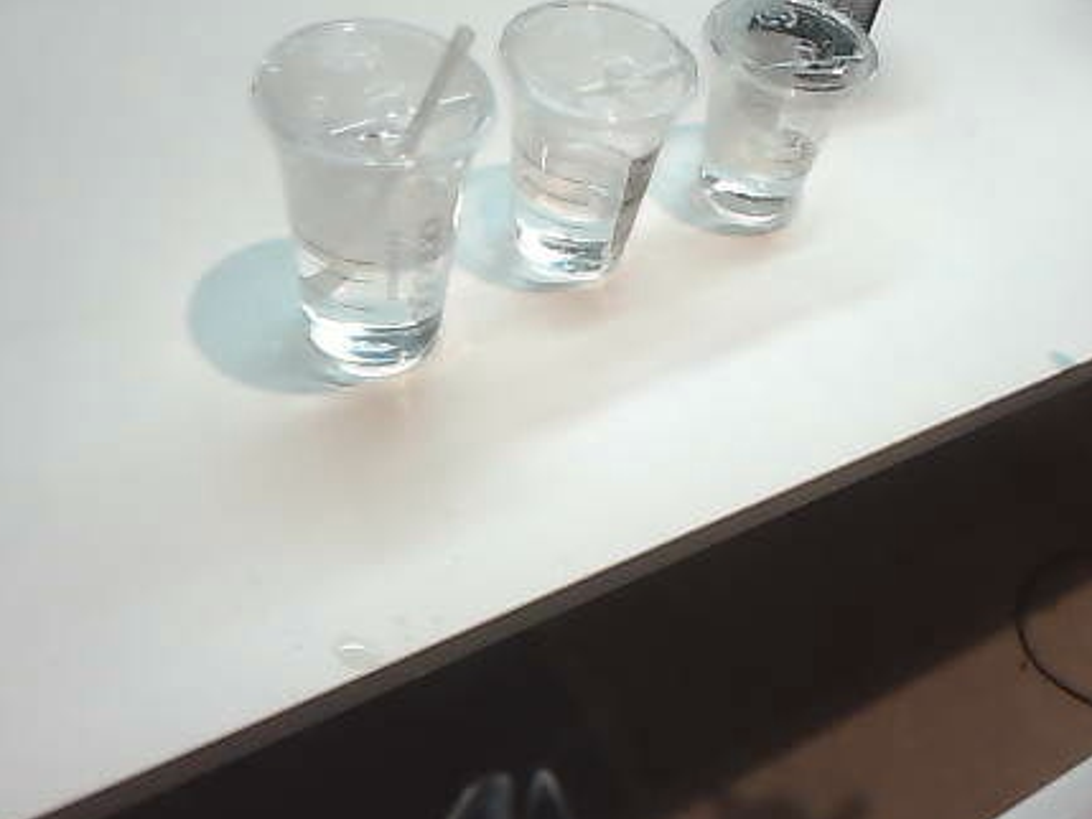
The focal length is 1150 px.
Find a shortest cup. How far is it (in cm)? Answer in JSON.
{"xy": [792, 57], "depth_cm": 62.8}
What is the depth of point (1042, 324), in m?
0.683
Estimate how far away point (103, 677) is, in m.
0.449
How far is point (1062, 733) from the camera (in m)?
1.261
